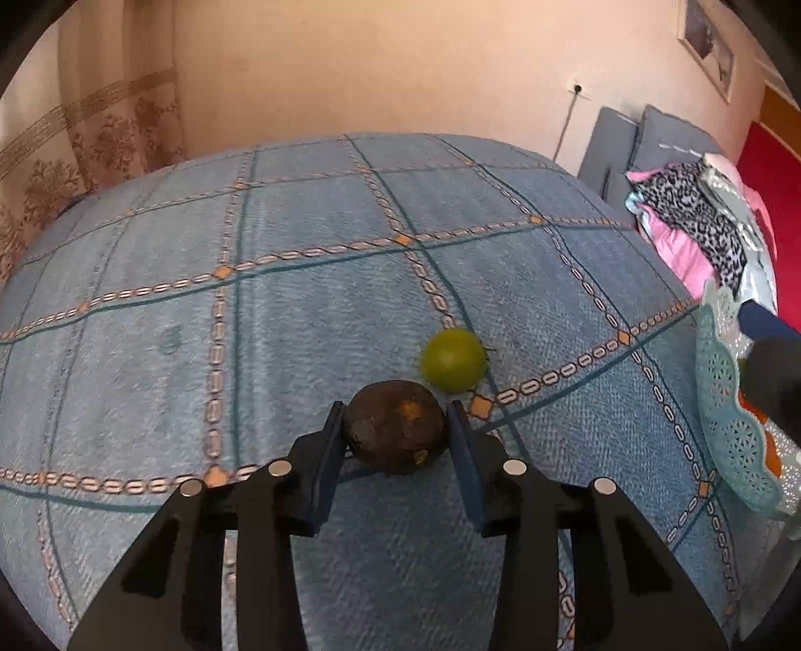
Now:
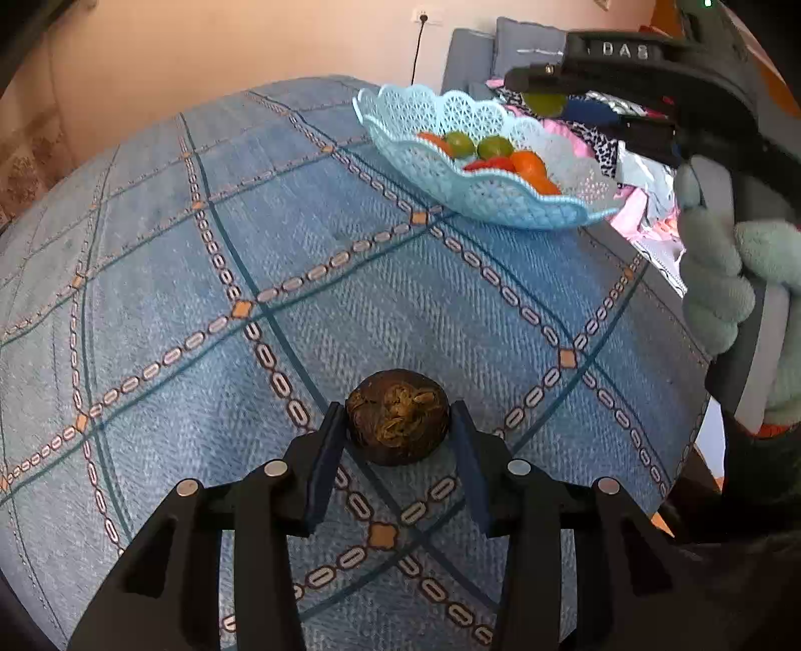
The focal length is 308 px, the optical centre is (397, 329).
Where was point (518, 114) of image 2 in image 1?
[653, 217]
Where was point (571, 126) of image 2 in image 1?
[702, 245]
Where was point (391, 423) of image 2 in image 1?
moved
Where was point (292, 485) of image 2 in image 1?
on the gripper
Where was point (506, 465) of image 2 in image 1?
on the gripper
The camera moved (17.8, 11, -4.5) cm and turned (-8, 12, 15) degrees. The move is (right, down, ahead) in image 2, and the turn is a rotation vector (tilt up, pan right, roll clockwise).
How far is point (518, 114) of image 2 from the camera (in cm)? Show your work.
In image 1: (653, 217)
Lens distortion: too large to triangulate
Estimated depth: about 106.3 cm
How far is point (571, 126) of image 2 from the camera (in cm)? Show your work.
In image 1: (702, 245)
Lens distortion: too large to triangulate
Estimated depth: about 88.3 cm
